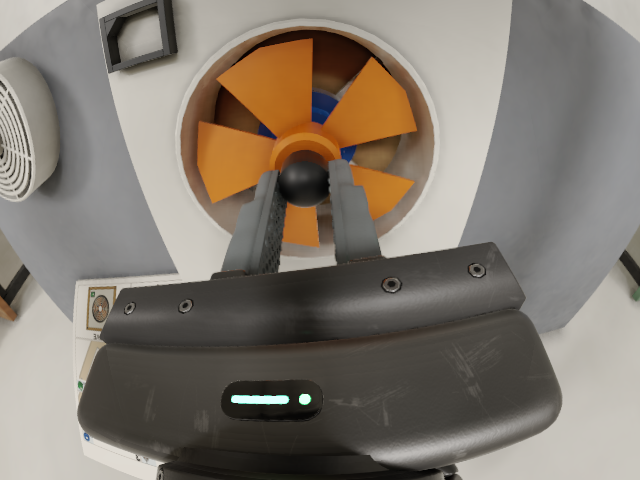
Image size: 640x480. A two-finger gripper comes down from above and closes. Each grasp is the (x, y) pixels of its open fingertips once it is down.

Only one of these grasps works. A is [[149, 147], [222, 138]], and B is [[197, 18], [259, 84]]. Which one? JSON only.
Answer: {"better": "B", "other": "blocked"}

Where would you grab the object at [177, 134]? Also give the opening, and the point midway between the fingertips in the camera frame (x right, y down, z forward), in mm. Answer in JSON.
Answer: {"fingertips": [[326, 3], [333, 52]], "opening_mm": 26, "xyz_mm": [5, -104, 113]}

